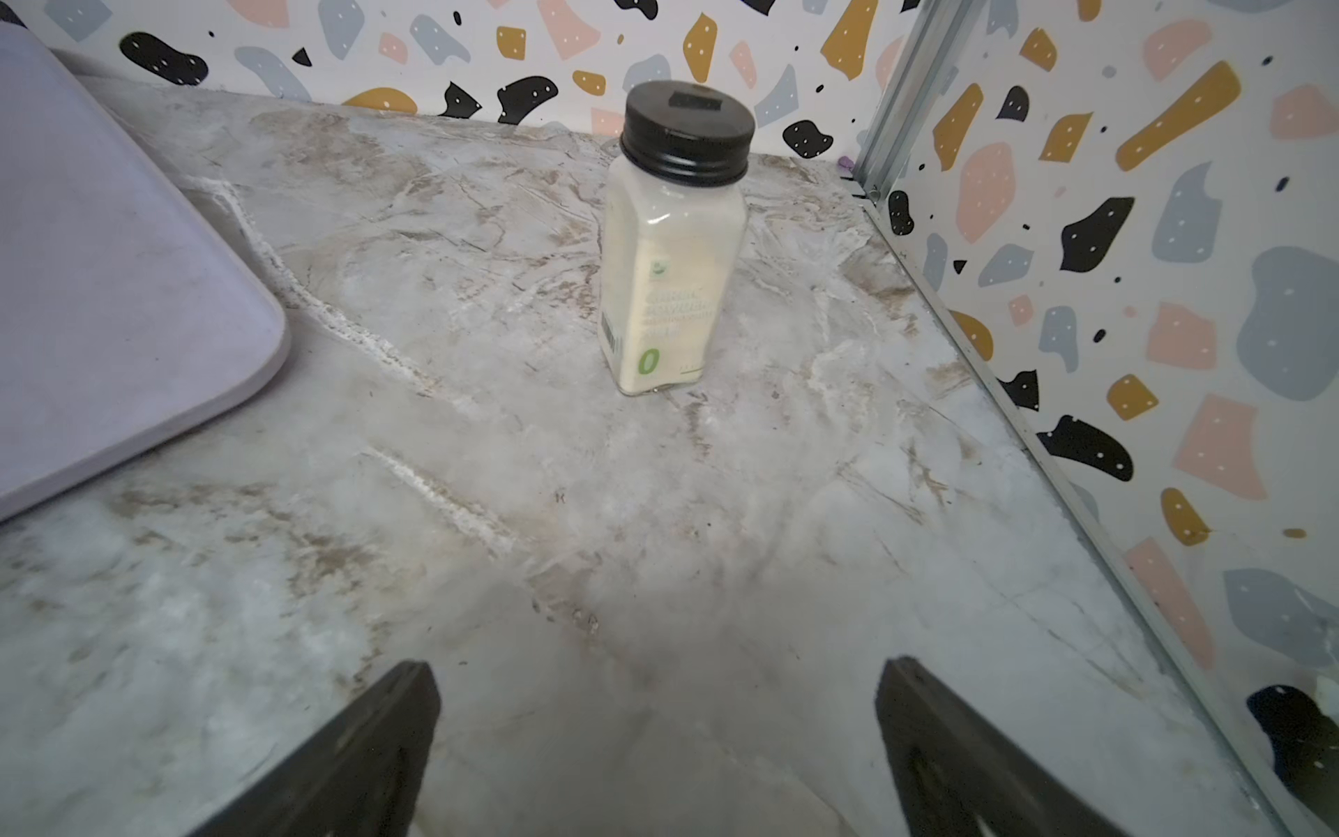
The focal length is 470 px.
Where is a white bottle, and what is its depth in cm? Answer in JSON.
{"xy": [676, 213], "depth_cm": 15.2}
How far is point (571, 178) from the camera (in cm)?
31.8
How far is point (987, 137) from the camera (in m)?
0.34
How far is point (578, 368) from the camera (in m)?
0.22
